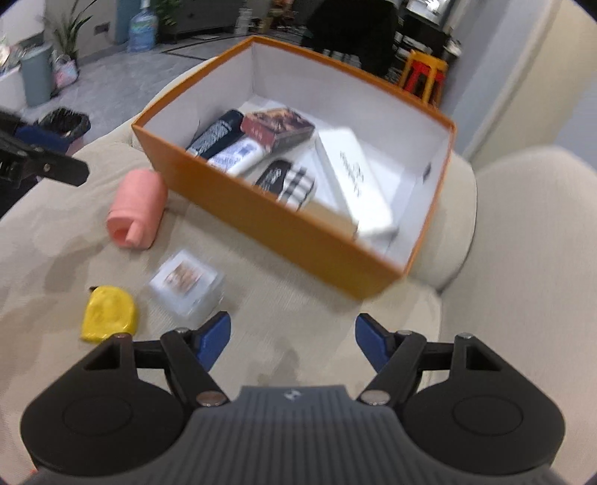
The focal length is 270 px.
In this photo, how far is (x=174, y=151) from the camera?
0.735 feet

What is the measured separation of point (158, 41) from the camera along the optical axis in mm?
1955

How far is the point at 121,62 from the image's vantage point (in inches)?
62.80

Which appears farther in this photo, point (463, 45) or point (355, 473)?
point (463, 45)

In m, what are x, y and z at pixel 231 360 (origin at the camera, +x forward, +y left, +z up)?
(0.227, 0.055, -0.096)

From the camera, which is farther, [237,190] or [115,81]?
[115,81]

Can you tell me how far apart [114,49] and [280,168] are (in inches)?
110.13

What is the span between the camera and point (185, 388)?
58mm

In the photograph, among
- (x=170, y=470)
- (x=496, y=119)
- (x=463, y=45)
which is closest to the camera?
(x=170, y=470)

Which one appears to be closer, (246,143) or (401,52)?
(246,143)

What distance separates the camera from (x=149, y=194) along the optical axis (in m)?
0.25

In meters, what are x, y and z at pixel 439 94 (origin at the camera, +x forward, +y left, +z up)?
(1.718, -1.129, 1.217)

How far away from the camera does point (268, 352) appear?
24.0cm

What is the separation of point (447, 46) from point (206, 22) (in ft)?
8.02

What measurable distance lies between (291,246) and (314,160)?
0.509 ft

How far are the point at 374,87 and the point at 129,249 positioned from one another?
33.6 cm

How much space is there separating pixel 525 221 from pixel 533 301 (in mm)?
129

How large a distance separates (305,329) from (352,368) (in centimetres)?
6.1

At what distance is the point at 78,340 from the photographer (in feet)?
0.64

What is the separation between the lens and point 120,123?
1078mm

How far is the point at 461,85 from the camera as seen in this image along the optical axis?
4.360ft

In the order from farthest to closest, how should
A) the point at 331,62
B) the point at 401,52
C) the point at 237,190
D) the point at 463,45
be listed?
the point at 401,52 > the point at 463,45 > the point at 331,62 > the point at 237,190

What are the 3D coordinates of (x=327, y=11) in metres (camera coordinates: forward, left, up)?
(1.392, -0.227, 1.641)
